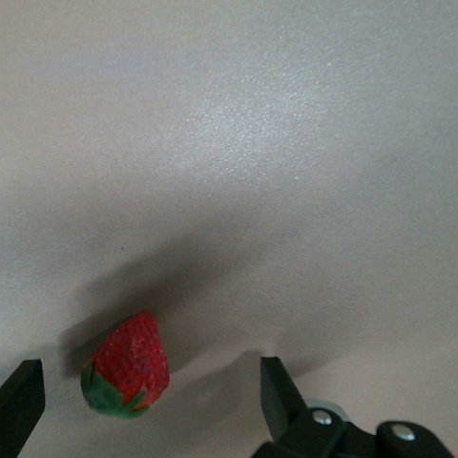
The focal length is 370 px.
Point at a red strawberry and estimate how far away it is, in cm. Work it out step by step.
Position in the image: (124, 376)
Edge pixels: (92, 408), (159, 340)
Span in the image = √((159 − 92)² + (408 − 340)²) = 95 px
True span ≈ 3.4 cm
Distance = focal length × true span ÷ span in the image = 370 × 3.4 ÷ 95 = 13.2 cm
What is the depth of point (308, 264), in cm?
15.0
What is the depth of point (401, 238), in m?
0.147
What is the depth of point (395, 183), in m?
0.145
